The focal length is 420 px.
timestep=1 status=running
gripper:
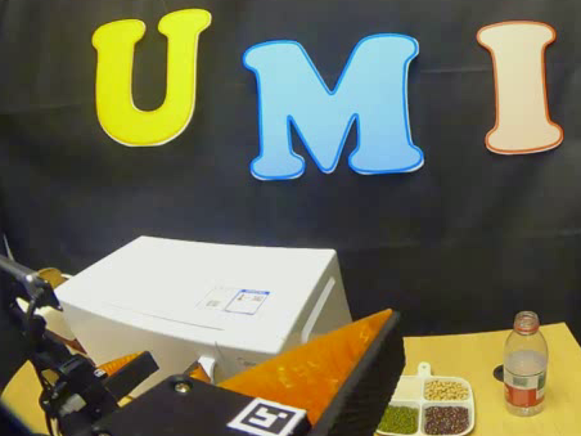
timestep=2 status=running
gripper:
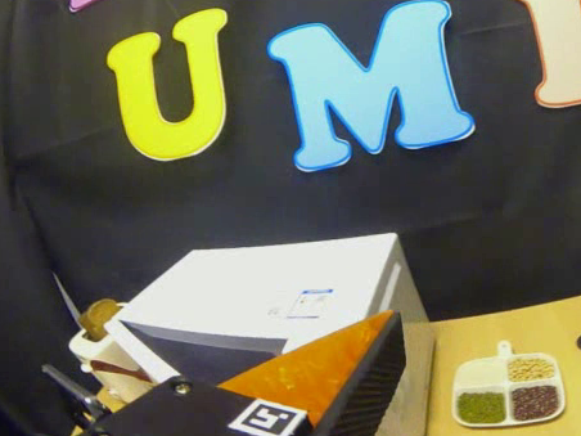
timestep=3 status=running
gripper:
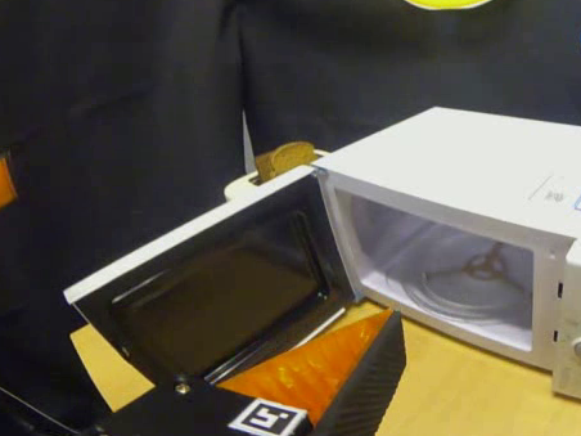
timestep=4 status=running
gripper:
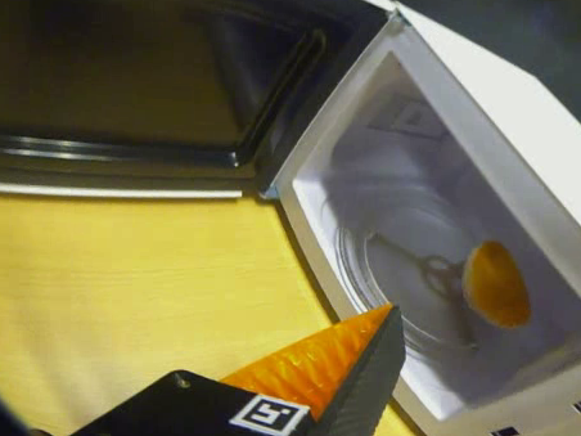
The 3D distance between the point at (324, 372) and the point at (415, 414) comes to 20.6 centimeters.
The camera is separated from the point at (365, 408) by 11.1 centimeters.
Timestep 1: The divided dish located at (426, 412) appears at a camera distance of 52.4 centimeters.
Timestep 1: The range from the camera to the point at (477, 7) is 61.2 centimeters.
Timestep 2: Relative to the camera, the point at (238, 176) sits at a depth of 80.6 centimeters.
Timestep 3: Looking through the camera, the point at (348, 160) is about 47.5 centimeters away.
